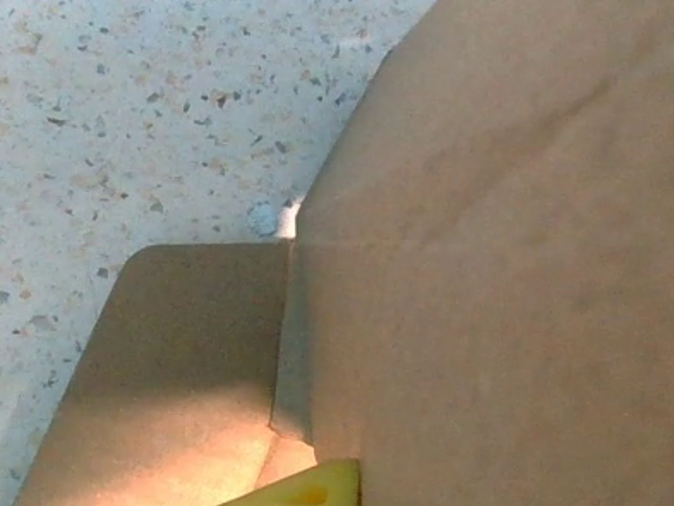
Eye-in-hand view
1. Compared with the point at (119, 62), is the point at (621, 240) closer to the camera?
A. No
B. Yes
B
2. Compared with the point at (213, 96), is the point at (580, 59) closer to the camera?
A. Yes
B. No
A
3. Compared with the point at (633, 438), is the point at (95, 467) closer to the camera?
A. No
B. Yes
A
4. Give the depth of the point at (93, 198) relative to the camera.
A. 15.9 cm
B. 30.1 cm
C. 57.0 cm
A
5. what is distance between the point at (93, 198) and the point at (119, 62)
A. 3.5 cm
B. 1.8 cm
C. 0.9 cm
A
